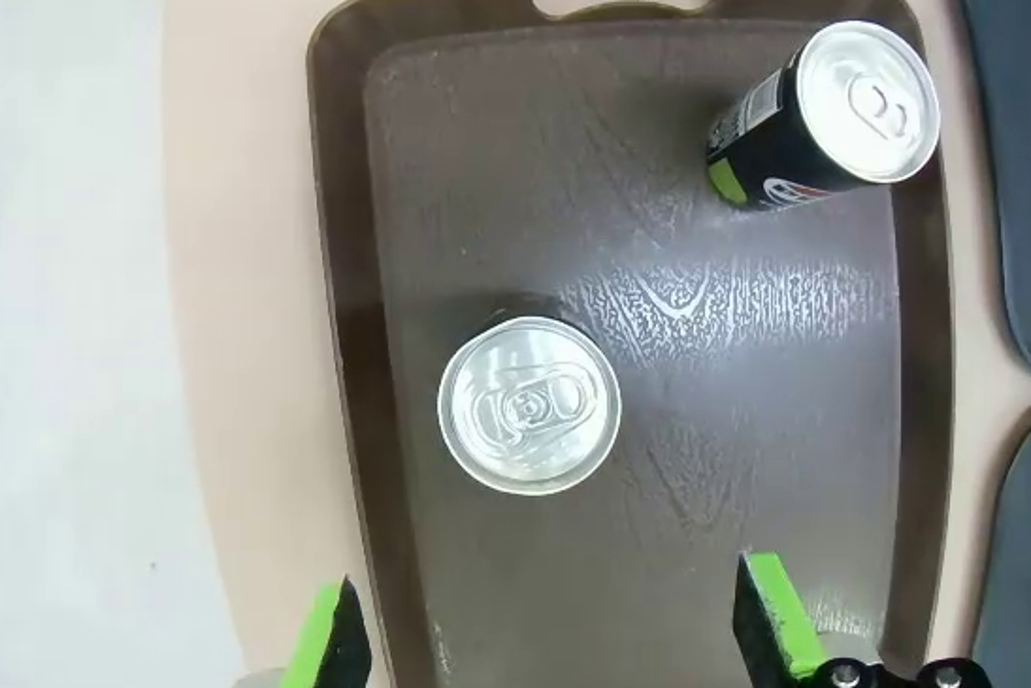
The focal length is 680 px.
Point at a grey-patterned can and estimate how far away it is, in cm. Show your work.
Location: (530, 402)
Opposite edges: (438, 406), (621, 406)
Apparent span = 621 − 438 = 183 px
True span ≈ 5.2 cm
Depth = focal length × true span / apparent span = 680 × 5.2 / 183 = 19.3 cm
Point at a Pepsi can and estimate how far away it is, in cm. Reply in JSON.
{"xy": [828, 117], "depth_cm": 17.7}
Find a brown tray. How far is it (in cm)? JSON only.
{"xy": [670, 387], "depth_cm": 31.1}
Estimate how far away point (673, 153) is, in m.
0.294
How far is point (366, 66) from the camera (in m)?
0.290
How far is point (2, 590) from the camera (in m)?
0.354
